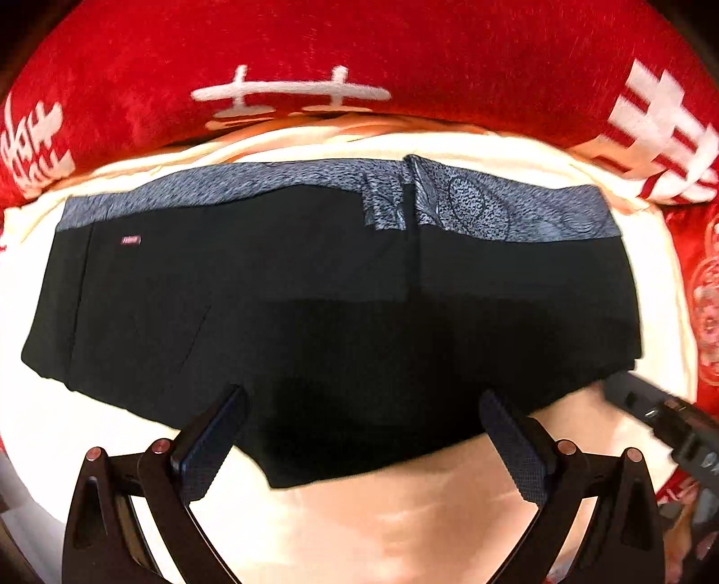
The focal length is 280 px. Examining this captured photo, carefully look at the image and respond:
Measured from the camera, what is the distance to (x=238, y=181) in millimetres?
193

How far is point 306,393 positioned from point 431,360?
0.077 metres

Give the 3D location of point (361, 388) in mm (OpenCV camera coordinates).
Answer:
(1, 56, 155)

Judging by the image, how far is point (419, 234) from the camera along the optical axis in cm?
18.2

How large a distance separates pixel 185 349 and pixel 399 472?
15.9 cm

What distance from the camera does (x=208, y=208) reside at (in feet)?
0.613

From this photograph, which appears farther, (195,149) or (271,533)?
(195,149)

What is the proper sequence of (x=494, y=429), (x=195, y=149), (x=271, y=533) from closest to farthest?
(x=494, y=429) → (x=271, y=533) → (x=195, y=149)

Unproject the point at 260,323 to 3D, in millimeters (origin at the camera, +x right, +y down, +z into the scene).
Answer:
(-60, 18, 162)

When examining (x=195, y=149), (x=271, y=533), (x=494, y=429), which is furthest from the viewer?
(x=195, y=149)

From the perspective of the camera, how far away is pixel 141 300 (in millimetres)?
159

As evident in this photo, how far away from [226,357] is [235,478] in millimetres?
85

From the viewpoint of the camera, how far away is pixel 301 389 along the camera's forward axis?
0.154m

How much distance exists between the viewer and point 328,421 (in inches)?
5.92

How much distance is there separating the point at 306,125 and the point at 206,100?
3.25 inches

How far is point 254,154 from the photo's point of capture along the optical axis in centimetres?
19.7

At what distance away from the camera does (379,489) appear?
144 mm

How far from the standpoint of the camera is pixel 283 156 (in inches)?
7.79

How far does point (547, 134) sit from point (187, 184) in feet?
1.056

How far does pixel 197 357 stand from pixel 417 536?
0.640 feet

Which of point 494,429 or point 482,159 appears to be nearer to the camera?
point 494,429

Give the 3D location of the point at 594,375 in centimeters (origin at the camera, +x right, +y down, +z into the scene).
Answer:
(19.6, 6.7, 16.4)

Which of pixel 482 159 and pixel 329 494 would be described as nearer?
pixel 329 494
